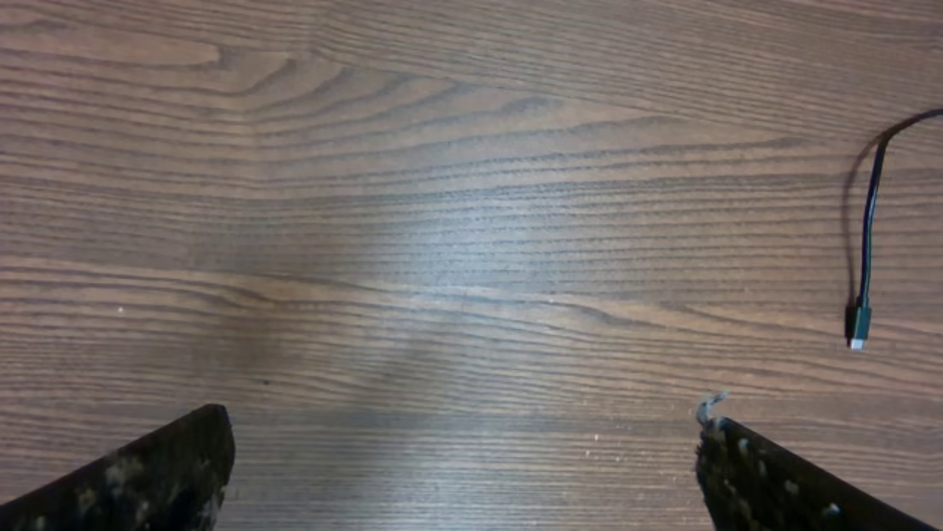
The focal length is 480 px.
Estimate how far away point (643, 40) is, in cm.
30.6
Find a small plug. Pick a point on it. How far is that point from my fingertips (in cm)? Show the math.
Where the fingertips would meet: at (468, 436), depth ≈ 9.5 cm
Small plug: at (859, 314), depth ≈ 32.4 cm
Forward = object depth − fingertip depth = 32.4 − 9.5 = 22.9 cm
Right of the fingertips ≈ 26.5 cm
Down from the fingertips ≈ -0.1 cm
Straight-line distance = √(forward² + right² + down²) = √(22.9² + 26.5² + (-0.1)²) = 35.0 cm
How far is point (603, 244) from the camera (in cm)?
29.6
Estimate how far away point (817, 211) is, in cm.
32.5
